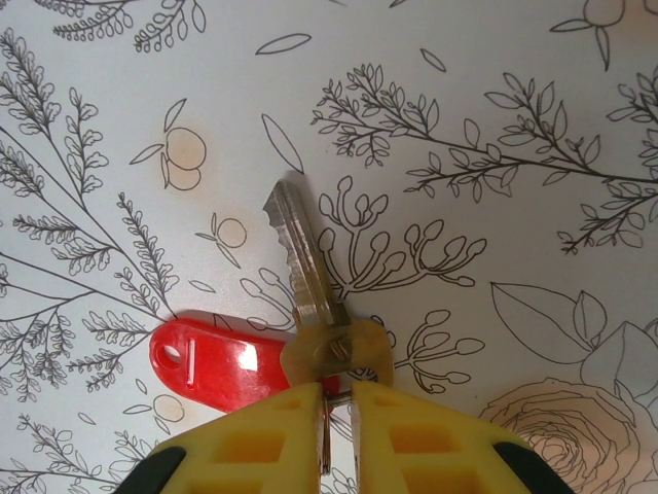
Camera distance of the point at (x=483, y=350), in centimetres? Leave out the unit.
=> 9
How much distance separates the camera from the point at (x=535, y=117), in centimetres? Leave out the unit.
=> 7
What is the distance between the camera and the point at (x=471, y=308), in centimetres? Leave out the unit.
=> 9
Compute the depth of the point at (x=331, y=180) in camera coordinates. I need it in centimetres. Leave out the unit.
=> 8
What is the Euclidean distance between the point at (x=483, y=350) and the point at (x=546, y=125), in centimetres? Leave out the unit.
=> 5
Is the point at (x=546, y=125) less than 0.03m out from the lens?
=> no
